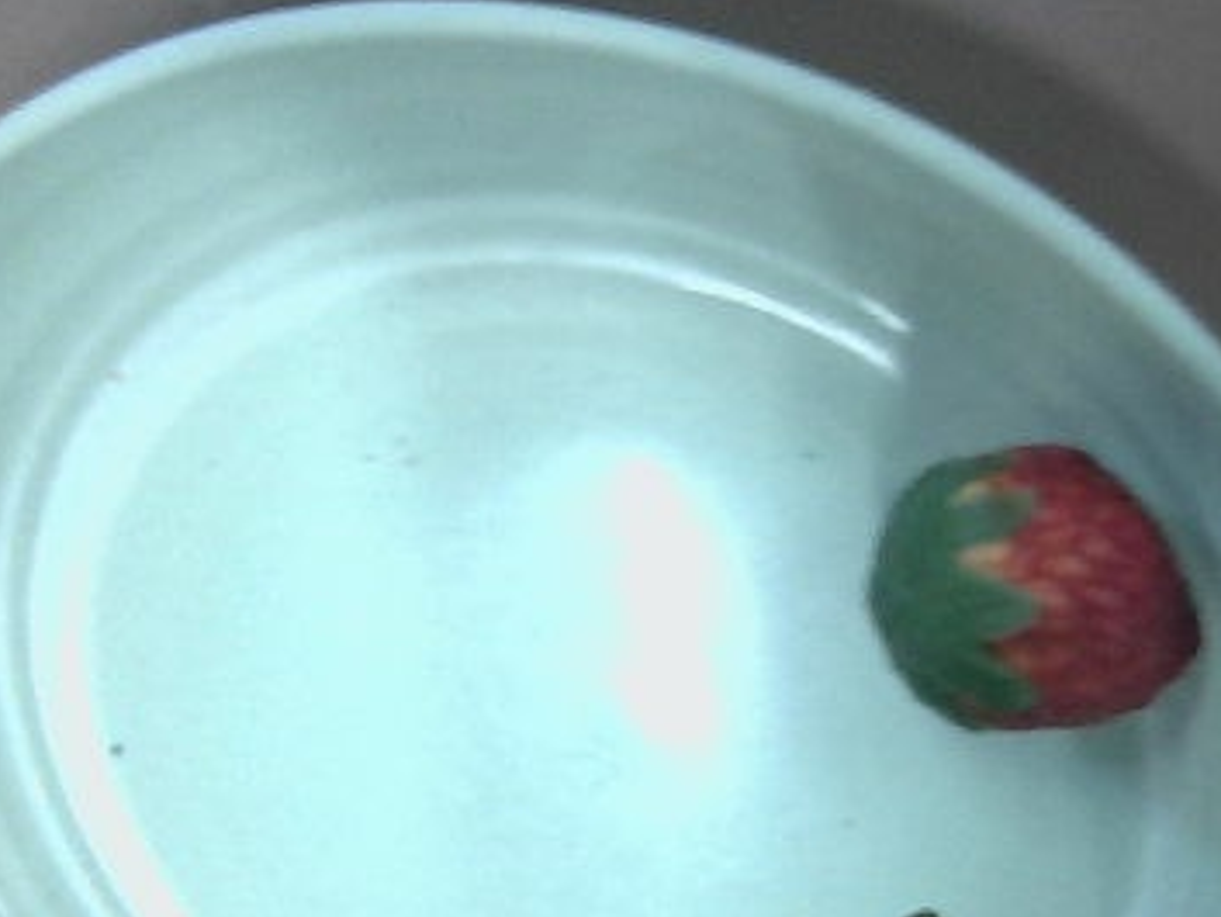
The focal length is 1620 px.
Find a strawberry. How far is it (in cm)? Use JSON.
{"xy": [1025, 586], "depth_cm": 16.2}
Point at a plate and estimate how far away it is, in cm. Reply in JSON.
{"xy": [333, 465], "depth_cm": 19.0}
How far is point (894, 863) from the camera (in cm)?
20.4
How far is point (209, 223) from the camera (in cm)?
17.2
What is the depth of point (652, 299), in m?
0.17
